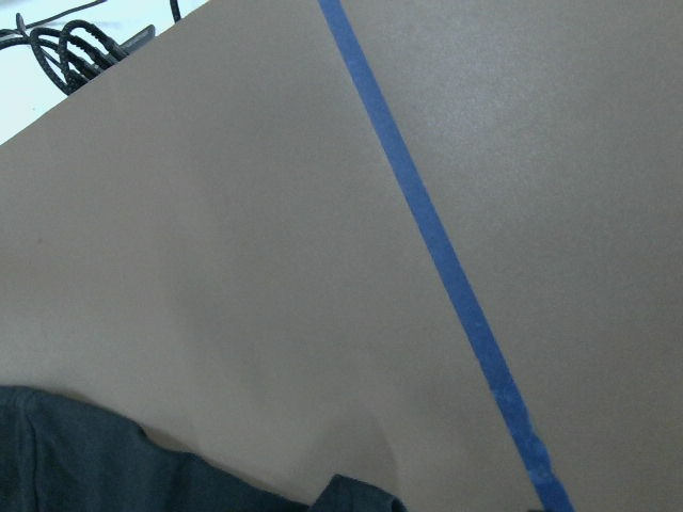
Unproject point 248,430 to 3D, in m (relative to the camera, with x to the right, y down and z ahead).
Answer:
(-0.045, 0.084, 0.234)

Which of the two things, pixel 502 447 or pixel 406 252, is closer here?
pixel 502 447

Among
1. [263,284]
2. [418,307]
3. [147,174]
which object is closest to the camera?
[418,307]

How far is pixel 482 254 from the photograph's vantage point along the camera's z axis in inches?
8.30

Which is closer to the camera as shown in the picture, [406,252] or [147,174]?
[406,252]

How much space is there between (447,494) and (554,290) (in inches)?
3.67

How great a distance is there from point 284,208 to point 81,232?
0.131 meters

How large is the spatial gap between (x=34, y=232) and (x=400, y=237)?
22.9 cm

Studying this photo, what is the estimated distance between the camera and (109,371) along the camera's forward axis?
267 millimetres

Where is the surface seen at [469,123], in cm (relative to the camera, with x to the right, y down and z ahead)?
(5.7, -5.9, 22.3)

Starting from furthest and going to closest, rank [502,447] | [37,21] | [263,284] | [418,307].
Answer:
[37,21], [263,284], [418,307], [502,447]

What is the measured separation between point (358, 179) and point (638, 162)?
118 mm

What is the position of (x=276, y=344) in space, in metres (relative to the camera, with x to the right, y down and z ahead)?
(-0.032, 0.043, 0.236)

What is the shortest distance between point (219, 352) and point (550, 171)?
6.89 inches

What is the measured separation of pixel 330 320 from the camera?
229 millimetres

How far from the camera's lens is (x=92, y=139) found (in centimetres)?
29.8

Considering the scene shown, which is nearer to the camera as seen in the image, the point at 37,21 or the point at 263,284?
the point at 263,284

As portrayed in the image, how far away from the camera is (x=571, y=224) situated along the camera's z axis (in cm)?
20.1

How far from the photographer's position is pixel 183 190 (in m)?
0.270

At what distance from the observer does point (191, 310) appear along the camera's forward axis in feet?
0.838

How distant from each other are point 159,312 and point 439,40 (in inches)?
7.75

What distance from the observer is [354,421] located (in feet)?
0.714

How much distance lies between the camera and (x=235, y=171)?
260 millimetres
